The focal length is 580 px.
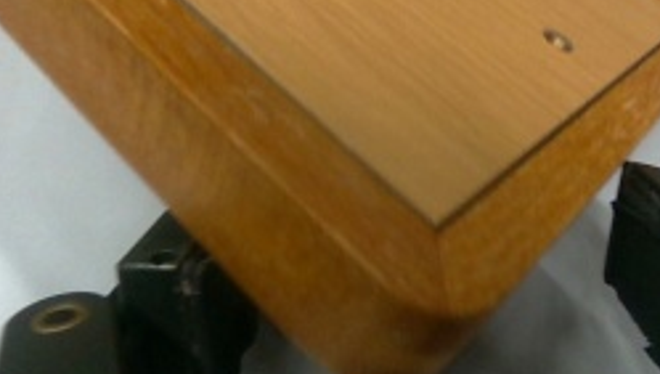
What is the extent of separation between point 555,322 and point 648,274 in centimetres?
3.1

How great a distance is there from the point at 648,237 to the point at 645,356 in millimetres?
39

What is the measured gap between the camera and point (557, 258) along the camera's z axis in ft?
0.373

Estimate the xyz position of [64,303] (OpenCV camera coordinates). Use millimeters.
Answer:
(-30, 13, 69)

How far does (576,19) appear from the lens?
0.089m

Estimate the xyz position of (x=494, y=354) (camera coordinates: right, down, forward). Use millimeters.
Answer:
(30, 31, 104)

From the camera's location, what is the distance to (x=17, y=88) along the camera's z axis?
12.6 centimetres

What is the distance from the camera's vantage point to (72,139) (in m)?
0.120

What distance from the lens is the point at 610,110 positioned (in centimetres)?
7.8

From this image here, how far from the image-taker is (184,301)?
0.067 metres

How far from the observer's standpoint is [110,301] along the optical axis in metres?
0.070

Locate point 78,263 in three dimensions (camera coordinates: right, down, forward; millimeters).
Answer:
(-45, 14, 107)

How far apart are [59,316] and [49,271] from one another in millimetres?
42

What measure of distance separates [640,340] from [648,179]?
4.2 cm

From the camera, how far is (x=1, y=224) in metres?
0.110

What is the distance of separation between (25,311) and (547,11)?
83 mm

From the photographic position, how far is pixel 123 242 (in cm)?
11.0
